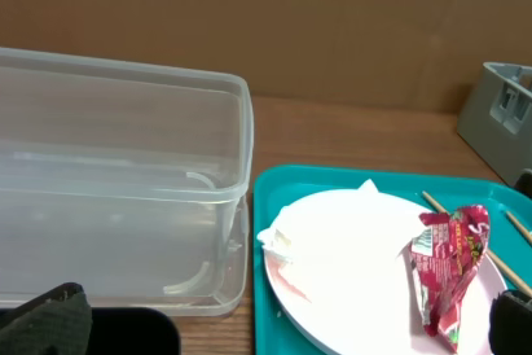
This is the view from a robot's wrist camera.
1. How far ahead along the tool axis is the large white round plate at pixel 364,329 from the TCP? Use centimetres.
13.5 centimetres.
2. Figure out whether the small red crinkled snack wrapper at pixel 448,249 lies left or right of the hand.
Right.
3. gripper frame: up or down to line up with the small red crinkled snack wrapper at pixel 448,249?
Down.
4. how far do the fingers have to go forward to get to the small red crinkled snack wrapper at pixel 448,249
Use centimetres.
20.0 centimetres.
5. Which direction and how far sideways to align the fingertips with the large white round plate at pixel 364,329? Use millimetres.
Right: 49 millimetres.
